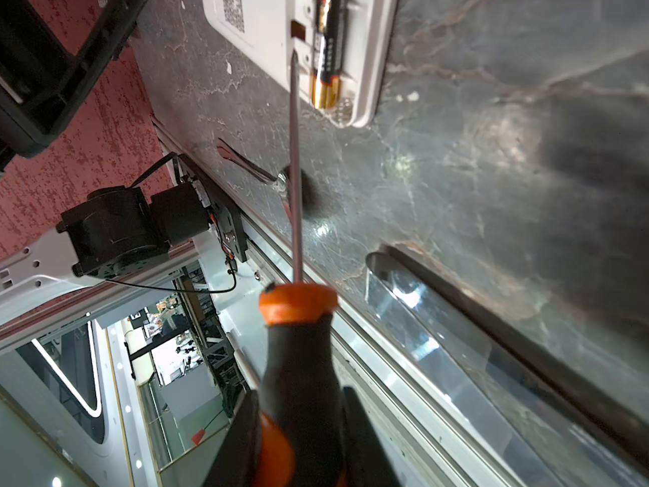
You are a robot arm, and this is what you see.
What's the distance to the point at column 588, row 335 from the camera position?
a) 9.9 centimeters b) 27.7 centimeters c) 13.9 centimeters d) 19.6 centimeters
a)
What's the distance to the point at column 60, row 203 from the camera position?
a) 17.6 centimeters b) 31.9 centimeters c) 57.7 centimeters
c)
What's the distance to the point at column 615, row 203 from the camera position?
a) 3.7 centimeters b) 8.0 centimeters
b)
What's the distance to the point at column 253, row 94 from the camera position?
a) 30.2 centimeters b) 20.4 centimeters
b)
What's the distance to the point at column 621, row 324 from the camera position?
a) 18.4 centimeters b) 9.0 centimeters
b)
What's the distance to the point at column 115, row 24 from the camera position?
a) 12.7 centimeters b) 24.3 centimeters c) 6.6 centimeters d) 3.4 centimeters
a)
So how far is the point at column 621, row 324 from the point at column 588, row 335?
1.0 centimeters
